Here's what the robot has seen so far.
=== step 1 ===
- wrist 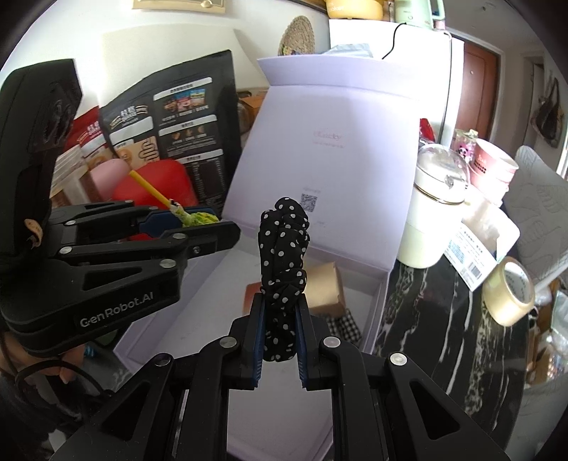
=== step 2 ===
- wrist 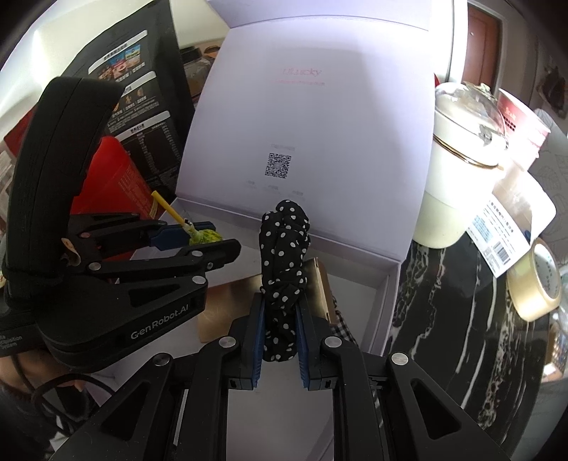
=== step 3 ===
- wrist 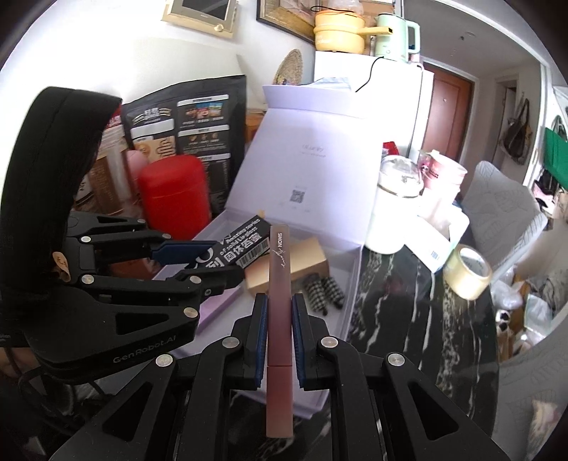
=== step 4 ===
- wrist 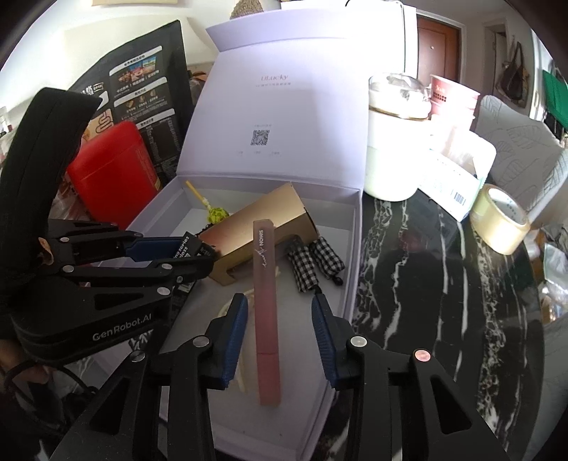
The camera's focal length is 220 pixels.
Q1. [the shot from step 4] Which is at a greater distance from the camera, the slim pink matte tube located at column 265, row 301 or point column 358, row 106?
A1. point column 358, row 106

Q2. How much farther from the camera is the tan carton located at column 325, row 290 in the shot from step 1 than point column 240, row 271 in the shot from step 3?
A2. 3.6 centimeters

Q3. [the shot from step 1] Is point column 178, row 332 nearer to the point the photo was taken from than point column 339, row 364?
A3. nope

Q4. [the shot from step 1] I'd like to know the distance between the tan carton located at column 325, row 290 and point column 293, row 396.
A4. 11.5 centimeters

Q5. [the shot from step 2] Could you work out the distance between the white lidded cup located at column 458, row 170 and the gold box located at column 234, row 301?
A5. 19.7 centimeters

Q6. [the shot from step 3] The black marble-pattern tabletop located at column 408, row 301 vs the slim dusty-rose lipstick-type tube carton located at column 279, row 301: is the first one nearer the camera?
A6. nope

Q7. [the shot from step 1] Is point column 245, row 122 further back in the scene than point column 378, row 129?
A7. yep

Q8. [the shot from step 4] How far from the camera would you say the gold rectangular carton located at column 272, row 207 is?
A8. 17.3 centimeters

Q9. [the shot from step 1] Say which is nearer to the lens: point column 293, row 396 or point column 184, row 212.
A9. point column 184, row 212

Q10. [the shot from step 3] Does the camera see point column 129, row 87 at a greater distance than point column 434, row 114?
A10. nope

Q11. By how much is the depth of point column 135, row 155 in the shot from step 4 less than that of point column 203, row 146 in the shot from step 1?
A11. 7.6 centimeters

